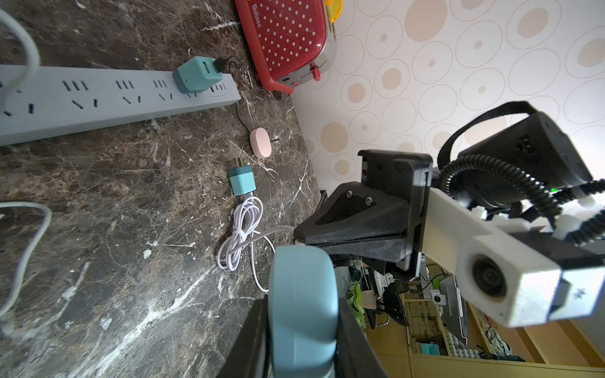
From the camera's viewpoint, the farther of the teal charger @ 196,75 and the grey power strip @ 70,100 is the teal charger.
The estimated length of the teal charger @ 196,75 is 5.3 centimetres.
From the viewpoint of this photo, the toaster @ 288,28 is 46.4 centimetres away.
